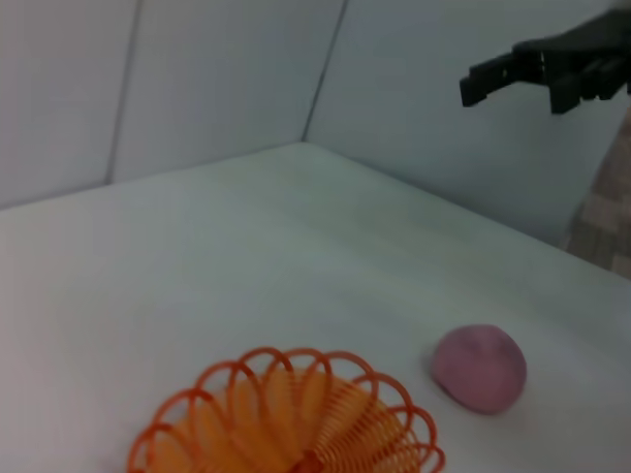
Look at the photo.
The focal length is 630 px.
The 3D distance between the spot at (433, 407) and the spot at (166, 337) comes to 17.9 centimeters.
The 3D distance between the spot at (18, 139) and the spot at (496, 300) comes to 43.0 centimeters.
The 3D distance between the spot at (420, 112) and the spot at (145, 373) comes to 57.6 centimeters.
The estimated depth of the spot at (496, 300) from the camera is 59.3 centimeters.
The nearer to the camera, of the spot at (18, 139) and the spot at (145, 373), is the spot at (145, 373).
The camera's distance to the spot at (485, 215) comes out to 83.0 centimeters.
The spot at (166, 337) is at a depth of 40.1 centimeters.
